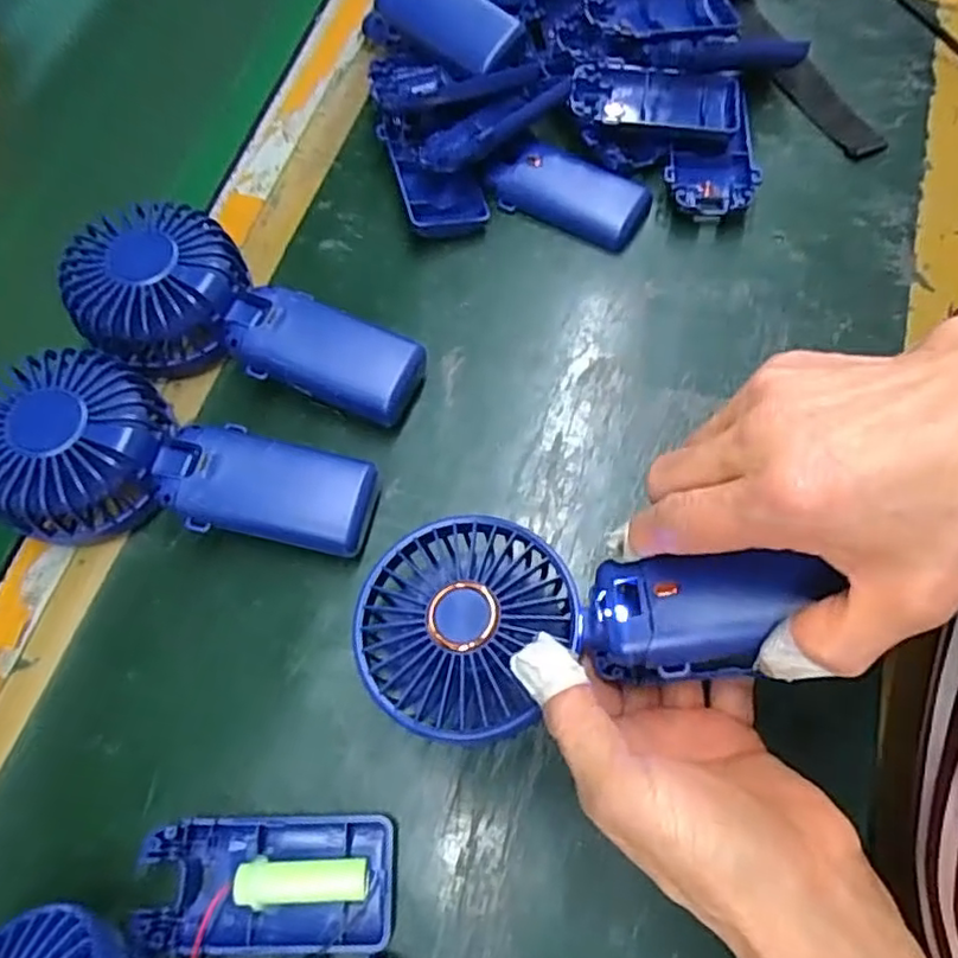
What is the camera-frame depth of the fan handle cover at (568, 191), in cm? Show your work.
Opposite edges: (491, 165), (640, 226)
True size parallel to the image plane ≈ 9.0 cm
Apparent size = √((640 − 491)² + (226 − 165)²) = 161 px
Focal length ≈ 710 px
Distance from the camera = focal length × true size ÷ apparent size = 710 × 9.0 ÷ 161 = 39.7 cm
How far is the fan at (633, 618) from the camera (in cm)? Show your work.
Opposite edges: (356, 659), (841, 578)
True size parallel to the image plane ≈ 18.5 cm
Apparent size = √((841 − 356)² + (659 − 578)²) = 492 px
Distance from the camera = focal length × true size ÷ apparent size = 710 × 18.5 ÷ 492 = 26.7 cm
